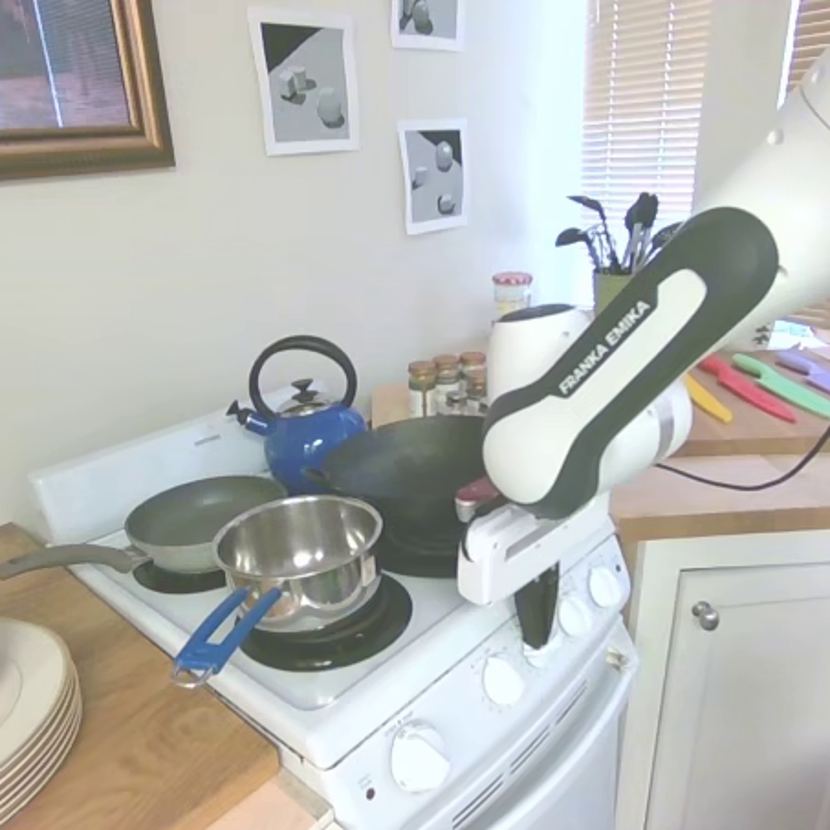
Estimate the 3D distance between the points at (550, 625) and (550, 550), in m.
0.10
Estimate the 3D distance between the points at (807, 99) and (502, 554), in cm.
40.3
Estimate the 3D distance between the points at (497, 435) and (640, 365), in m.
0.12
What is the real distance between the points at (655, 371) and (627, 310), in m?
0.04
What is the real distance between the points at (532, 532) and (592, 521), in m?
0.10
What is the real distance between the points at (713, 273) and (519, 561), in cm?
34.1
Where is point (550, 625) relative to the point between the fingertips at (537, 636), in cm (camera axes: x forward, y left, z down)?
-1.0, -1.1, -1.4
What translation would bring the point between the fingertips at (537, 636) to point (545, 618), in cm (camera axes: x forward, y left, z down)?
-2.1, -0.2, -2.4
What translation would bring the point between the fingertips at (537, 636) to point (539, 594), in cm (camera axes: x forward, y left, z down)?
-3.8, 0.7, -5.2
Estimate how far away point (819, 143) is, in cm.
36.8
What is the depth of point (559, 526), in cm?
69.8
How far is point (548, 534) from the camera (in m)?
0.69
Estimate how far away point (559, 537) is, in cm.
70.2
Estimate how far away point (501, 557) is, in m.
0.65
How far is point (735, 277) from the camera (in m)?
0.39
